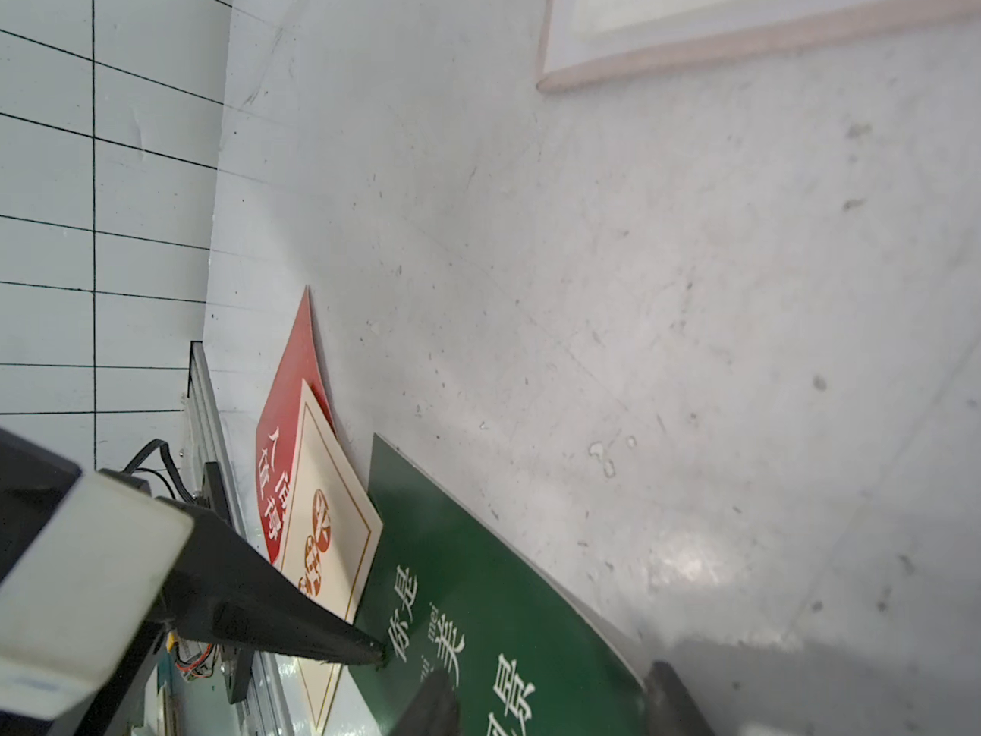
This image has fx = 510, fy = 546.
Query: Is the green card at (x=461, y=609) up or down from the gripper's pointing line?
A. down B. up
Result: A.
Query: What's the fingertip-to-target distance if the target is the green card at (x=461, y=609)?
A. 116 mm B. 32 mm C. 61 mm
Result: C.
